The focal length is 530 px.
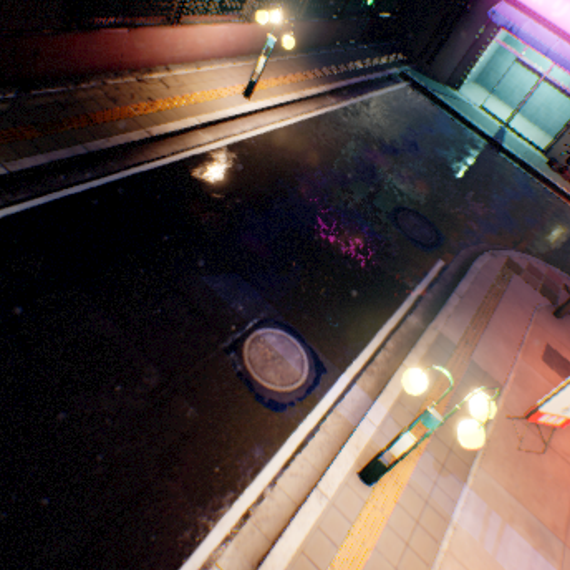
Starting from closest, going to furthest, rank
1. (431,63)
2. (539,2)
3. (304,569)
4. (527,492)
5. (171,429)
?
(304,569) < (171,429) < (527,492) < (539,2) < (431,63)

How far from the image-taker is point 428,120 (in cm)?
1736

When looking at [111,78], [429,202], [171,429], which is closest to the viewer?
[171,429]

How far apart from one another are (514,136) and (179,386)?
17.5 meters

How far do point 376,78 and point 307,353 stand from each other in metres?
12.5

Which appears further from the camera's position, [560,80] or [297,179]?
[560,80]

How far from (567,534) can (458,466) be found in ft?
6.15

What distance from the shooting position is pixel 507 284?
12.0 m

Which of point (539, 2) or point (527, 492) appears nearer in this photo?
point (527, 492)

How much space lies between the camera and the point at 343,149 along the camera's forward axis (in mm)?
13397

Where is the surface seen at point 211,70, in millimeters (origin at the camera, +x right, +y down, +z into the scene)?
(-1843, -5413, 12766)

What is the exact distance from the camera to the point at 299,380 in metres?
8.19

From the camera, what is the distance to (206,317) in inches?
323

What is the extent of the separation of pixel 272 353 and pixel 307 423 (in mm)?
1132

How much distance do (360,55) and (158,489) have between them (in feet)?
53.7

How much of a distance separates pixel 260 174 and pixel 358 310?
3.65 meters

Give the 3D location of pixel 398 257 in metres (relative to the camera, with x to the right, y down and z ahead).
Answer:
(2.46, -0.64, 11.28)

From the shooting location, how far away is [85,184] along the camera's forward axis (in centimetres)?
889

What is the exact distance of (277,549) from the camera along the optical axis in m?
6.39

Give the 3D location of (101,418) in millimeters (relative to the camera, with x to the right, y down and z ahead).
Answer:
(-2094, 1474, 6703)

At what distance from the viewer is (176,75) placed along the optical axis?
11913mm

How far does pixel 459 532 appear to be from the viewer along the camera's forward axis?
24.5 feet
